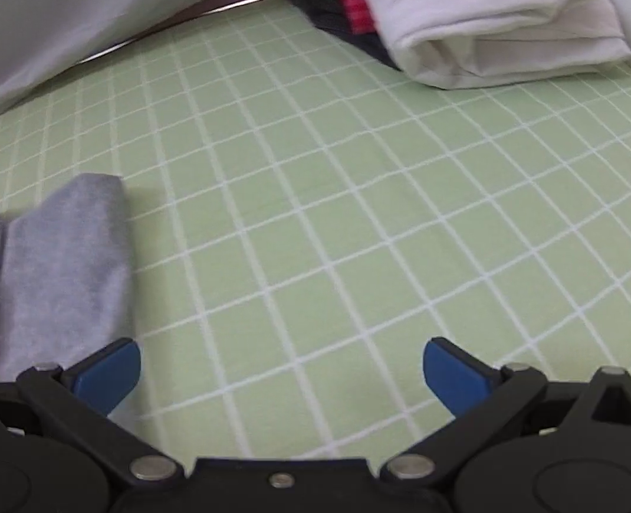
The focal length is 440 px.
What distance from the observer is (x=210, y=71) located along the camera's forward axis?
39.1 cm

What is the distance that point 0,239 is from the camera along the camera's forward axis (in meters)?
0.274

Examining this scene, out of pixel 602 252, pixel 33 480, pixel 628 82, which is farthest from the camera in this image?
pixel 628 82

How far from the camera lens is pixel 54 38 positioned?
1.266 ft

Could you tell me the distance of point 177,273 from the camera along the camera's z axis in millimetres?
253

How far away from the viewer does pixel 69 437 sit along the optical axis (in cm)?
6.2

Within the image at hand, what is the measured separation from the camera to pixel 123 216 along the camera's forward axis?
0.268m

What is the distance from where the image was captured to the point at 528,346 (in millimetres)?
205

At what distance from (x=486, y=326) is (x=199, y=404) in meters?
0.151

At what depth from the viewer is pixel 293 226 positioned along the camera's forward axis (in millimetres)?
266

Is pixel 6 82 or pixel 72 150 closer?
pixel 72 150

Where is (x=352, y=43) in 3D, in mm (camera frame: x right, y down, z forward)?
(39, -206, 390)

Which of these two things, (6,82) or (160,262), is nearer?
(160,262)

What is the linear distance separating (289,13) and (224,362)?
40.9 cm

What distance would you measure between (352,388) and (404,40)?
244 mm

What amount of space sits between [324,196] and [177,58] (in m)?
0.269

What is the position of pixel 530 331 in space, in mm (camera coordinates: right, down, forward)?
(114, 40, 210)

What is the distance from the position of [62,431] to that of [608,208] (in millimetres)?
312

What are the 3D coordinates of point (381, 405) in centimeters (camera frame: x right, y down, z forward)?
(3.2, 7.1, 19.8)

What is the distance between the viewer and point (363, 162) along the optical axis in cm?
29.3

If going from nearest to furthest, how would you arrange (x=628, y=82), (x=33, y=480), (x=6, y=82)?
(x=33, y=480) → (x=628, y=82) → (x=6, y=82)

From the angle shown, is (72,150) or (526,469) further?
(72,150)

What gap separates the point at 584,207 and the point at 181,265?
263 millimetres
